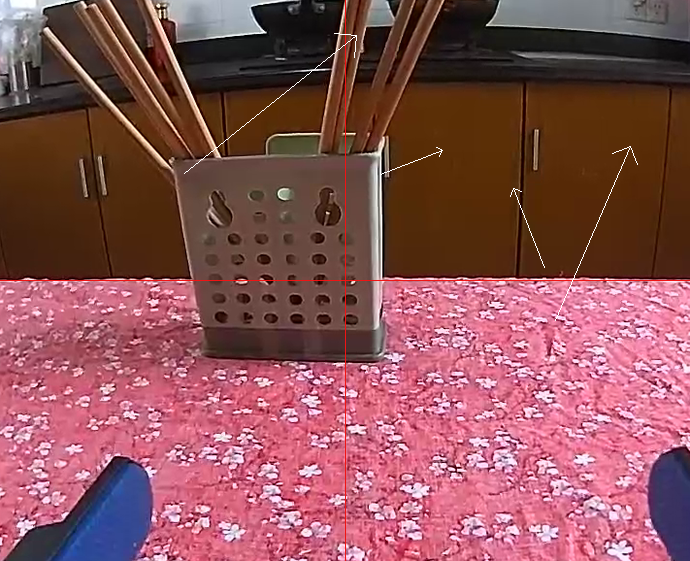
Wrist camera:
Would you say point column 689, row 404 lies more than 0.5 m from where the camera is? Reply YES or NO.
NO.

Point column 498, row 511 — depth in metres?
0.27 m.

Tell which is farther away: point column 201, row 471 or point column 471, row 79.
Point column 471, row 79.

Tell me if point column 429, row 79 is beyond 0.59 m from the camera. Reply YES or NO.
YES.

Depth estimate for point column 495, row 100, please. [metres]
1.42 m.

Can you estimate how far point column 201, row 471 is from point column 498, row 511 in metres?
0.16 m.

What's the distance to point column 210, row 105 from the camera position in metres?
1.45 m.

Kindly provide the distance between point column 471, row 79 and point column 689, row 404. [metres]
1.22 m.

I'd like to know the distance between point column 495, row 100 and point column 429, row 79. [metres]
0.18 m.

